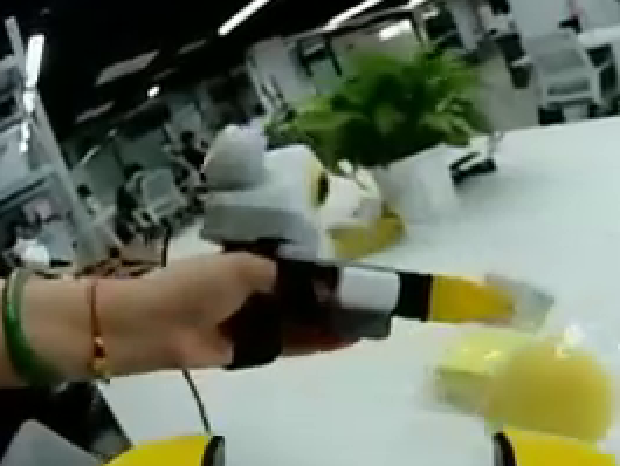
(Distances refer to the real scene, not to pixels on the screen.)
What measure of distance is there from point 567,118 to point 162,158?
176.57 inches

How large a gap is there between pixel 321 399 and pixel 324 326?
265 mm

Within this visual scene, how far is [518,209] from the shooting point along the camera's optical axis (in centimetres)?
77.5

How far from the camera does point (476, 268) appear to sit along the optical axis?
0.66 metres

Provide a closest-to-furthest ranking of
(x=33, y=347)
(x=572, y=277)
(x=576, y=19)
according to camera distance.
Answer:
(x=33, y=347) < (x=572, y=277) < (x=576, y=19)

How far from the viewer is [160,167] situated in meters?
5.83

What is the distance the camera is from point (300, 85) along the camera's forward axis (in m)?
5.50

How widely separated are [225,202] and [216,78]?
18.818 ft

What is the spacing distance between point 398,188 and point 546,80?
120.99 inches

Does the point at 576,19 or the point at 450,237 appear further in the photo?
the point at 576,19

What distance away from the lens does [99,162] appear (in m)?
5.75

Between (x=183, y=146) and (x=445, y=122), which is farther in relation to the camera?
(x=183, y=146)

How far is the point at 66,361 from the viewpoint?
0.25 metres

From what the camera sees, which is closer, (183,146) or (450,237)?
(450,237)

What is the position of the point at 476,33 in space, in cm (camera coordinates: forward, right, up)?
(501.6, 183.2, 224.1)

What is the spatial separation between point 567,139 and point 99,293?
1.07 meters

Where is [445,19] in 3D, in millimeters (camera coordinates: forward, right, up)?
(5041, 1487, 2396)

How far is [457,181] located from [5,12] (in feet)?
13.26

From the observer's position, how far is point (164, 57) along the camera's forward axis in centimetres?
552.3

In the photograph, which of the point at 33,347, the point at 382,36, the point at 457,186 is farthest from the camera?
the point at 382,36

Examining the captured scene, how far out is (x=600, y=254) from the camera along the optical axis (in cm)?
53.4

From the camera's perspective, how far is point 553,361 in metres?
0.25

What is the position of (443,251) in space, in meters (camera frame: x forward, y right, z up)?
(0.753, 0.207, -0.030)
